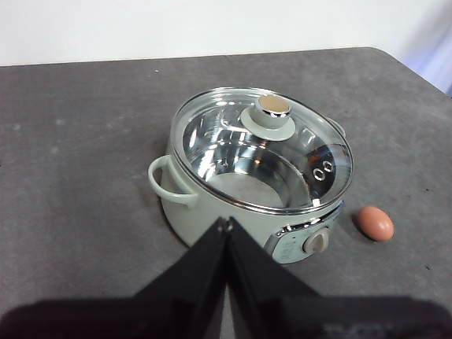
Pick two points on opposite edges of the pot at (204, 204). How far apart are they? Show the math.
Actual span ≈ 21.1 cm
Edge pixels: (169, 147), (340, 206)
Apparent span = √((340 - 169)² + (206 - 147)²) = 181 px
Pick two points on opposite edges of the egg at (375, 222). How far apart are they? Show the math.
Actual span ≈ 4.5 cm
Edge pixels: (366, 235), (384, 212)
Apparent span = √((384 - 366)² + (235 - 212)²) = 29 px
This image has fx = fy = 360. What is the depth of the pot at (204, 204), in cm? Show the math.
Depth = focal length · actual span / apparent span = 360 · 21.1 / 181 = 42.0 cm
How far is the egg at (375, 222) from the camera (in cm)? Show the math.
Depth = focal length · actual span / apparent span = 360 · 4.5 / 29 = 55.9 cm
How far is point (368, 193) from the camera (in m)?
0.631
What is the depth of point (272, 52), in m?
0.978
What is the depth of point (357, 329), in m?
0.052
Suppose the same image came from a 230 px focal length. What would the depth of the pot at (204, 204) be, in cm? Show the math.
Depth = focal length · actual span / apparent span = 230 · 21.1 / 181 = 26.8 cm
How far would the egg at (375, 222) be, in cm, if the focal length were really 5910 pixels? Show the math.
Depth = focal length · actual span / apparent span = 5910 · 4.5 / 29 = 917.1 cm
